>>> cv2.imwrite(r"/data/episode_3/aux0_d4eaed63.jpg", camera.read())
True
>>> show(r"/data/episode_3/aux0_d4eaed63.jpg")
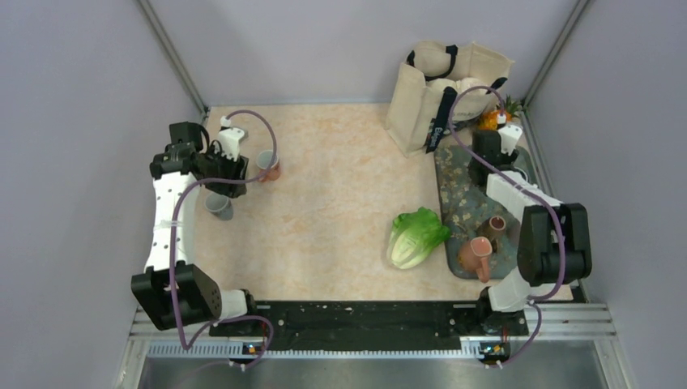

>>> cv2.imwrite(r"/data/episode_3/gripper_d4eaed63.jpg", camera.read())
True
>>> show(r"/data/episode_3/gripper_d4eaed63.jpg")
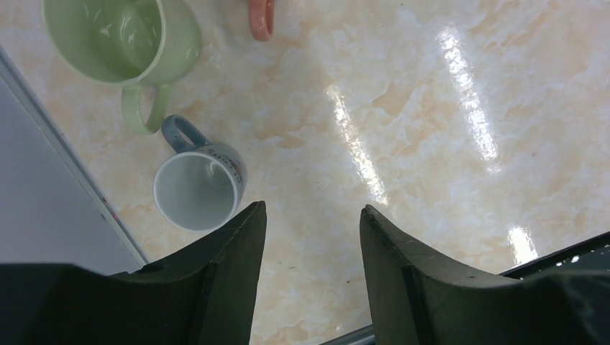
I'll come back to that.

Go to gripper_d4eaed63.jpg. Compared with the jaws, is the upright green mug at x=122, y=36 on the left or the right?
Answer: From what I can see, left.
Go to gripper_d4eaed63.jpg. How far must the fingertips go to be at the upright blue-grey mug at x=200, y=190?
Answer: I estimate 17 centimetres.
